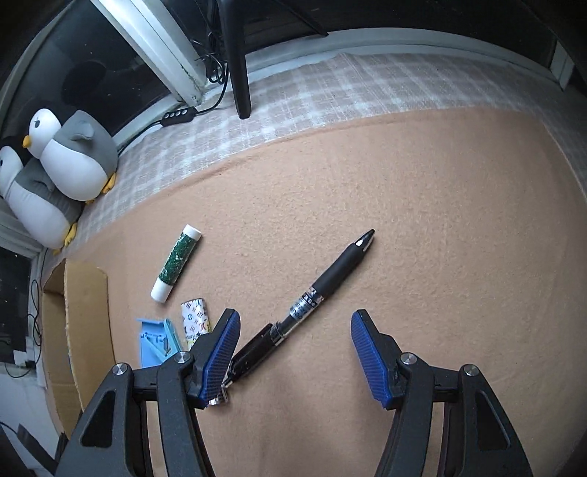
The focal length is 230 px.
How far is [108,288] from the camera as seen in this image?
0.672ft

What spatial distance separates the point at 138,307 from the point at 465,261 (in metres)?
0.28

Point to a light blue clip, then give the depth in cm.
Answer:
(156, 341), 16.3 cm

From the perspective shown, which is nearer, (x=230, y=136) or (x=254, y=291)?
(x=254, y=291)

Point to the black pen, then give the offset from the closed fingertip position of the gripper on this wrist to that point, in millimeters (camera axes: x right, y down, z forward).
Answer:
(312, 301), offset (10, -8, 6)

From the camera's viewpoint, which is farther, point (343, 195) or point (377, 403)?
point (343, 195)

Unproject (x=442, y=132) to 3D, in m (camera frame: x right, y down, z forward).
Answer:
(0.134, -0.111, 0.151)

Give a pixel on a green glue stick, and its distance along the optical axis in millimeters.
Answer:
[176, 262], 168 millimeters

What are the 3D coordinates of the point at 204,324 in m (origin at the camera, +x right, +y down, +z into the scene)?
(-0.067, 0.052, 0.152)

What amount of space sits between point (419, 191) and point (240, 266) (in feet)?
0.48

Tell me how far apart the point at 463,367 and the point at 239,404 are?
147 mm

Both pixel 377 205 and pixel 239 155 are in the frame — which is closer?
pixel 377 205

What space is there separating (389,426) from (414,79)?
13.35 inches

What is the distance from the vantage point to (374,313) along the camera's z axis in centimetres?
13.3

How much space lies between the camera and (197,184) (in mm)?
201

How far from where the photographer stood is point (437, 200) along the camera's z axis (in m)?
0.14

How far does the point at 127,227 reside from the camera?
0.22m

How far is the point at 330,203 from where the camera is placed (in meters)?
0.16

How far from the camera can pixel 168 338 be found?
0.15 metres

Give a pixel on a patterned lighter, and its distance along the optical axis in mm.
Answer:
(196, 321), 152 mm

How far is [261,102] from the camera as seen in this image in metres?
0.22
